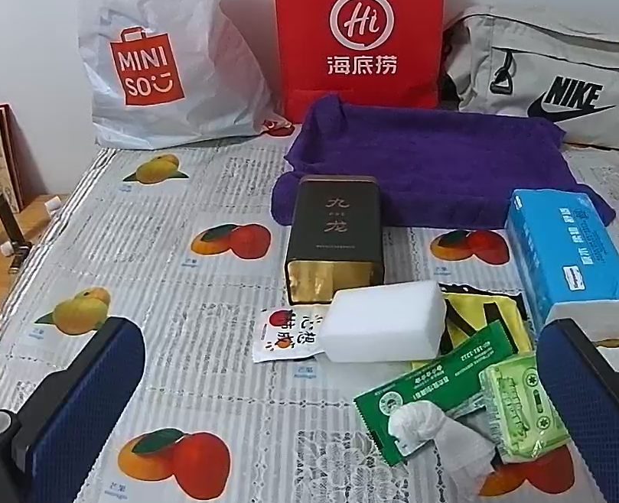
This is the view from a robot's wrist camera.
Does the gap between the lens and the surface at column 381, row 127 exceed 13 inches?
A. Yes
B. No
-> A
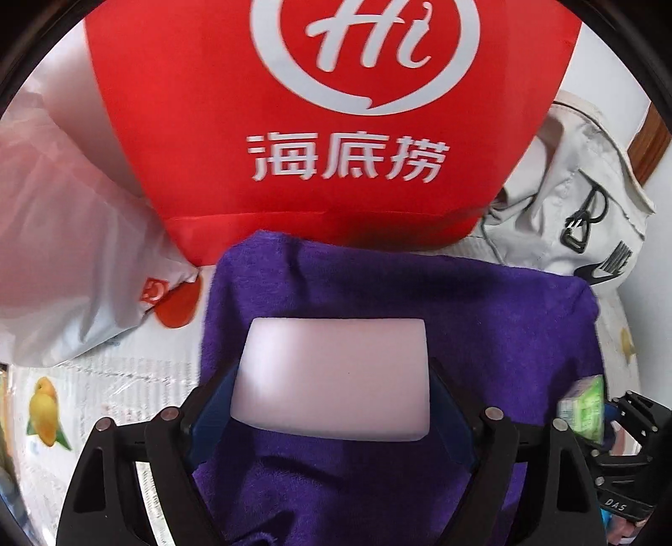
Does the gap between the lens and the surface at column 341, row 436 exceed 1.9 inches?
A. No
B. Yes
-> B
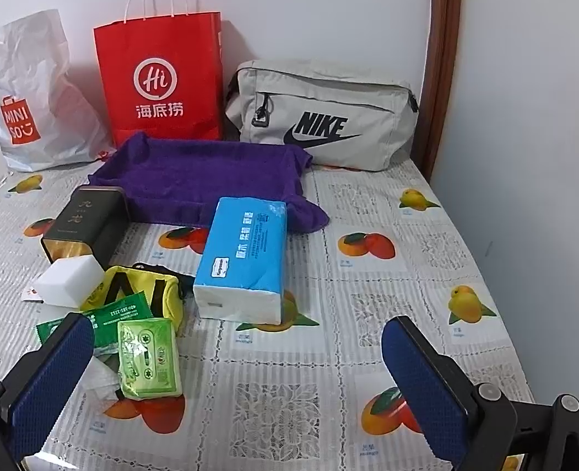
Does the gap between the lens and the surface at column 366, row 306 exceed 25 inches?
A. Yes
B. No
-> B
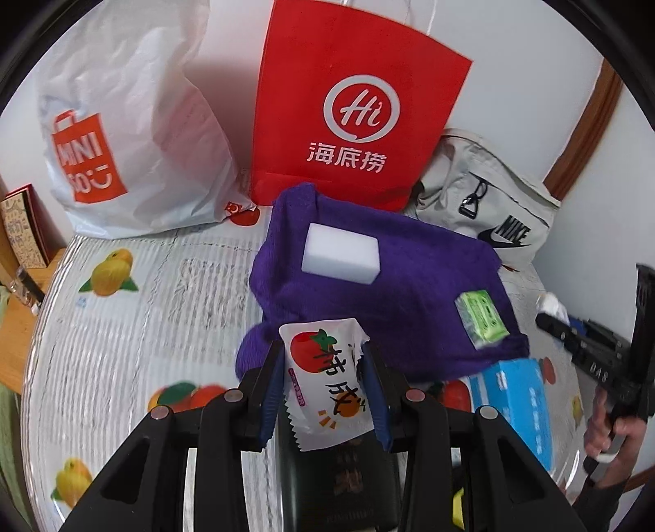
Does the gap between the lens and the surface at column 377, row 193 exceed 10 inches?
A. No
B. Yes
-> B
